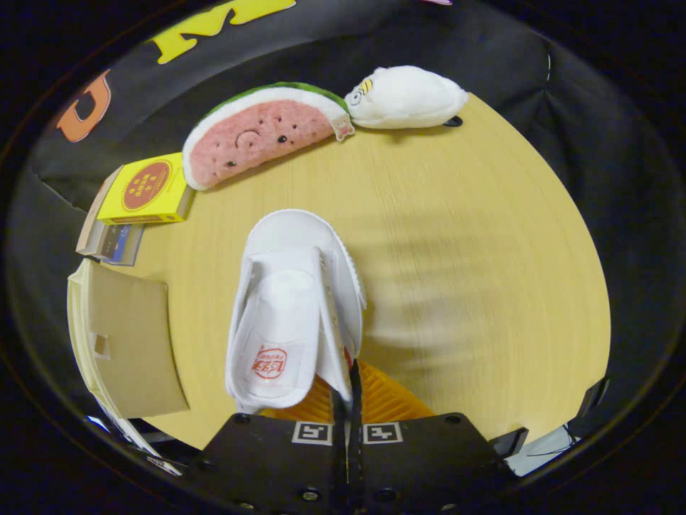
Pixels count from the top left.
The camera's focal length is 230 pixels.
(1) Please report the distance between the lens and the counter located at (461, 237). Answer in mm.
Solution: Approx. 244 mm
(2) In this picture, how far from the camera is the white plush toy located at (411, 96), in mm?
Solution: Approx. 227 mm
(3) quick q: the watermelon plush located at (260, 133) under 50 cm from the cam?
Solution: Yes
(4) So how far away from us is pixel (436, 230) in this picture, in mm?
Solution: Approx. 254 mm
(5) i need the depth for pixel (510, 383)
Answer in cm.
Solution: Approx. 16.4 cm
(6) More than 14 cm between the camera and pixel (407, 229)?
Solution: Yes
